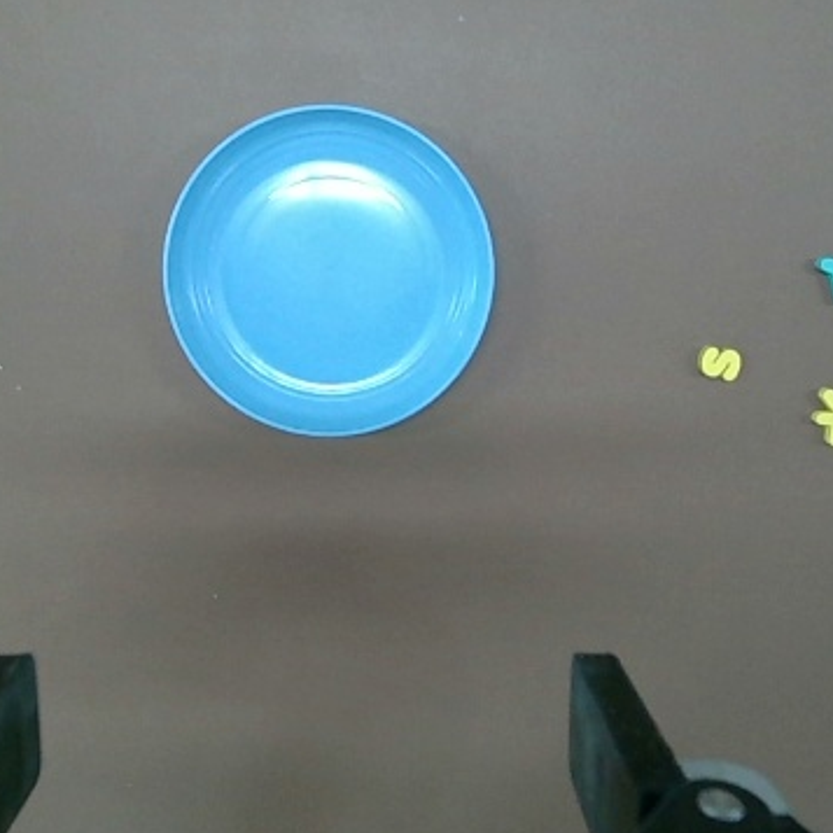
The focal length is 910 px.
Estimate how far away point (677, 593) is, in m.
0.582
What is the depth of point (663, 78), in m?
0.547
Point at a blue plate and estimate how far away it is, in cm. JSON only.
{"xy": [327, 241], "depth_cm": 55.4}
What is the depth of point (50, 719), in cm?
59.8
